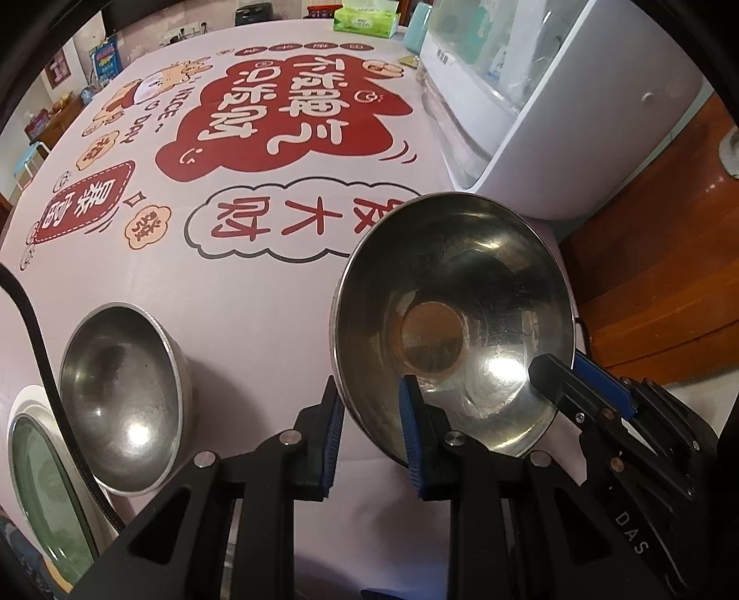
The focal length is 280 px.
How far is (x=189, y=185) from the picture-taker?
0.695 ft

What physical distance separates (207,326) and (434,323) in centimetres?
15.1

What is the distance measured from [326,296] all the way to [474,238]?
0.11 metres

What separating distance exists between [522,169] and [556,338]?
0.13 m

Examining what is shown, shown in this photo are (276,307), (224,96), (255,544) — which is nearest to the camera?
(255,544)

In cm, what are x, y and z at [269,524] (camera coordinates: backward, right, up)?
(-4.6, -2.1, -4.5)

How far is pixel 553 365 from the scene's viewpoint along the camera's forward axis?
0.11 m

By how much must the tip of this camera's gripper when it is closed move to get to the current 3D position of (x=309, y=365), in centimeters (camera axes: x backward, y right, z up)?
(-5.0, -3.8, 0.1)

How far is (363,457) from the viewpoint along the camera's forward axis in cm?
16.6

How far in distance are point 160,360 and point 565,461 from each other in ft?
1.05

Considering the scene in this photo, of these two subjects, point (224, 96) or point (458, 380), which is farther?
point (224, 96)

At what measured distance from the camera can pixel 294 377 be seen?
0.18 m

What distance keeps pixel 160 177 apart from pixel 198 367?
209 millimetres

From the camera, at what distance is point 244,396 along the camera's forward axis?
0.17 meters

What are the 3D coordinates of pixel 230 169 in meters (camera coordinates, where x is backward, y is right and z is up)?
(-0.222, -0.131, 0.137)

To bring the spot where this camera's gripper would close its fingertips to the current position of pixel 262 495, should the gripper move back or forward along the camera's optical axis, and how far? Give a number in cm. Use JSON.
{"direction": "back", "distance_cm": 7.6}

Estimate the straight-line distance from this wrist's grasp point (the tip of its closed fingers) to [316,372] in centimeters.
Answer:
5.9

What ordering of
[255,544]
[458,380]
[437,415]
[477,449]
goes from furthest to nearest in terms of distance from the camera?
[458,380], [437,415], [477,449], [255,544]

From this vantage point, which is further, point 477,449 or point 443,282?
point 443,282

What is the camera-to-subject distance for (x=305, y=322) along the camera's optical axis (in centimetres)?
18.9

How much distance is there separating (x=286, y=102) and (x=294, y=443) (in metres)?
0.36

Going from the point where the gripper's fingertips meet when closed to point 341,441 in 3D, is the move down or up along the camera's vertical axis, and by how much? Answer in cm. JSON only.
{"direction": "down", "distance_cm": 4.7}

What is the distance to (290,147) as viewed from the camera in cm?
23.9

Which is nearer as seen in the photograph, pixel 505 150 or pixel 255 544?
pixel 255 544

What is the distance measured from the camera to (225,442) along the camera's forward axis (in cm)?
15.5

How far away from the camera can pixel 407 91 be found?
0.31 m

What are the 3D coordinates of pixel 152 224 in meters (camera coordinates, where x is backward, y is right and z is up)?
(-0.195, -0.197, 0.081)
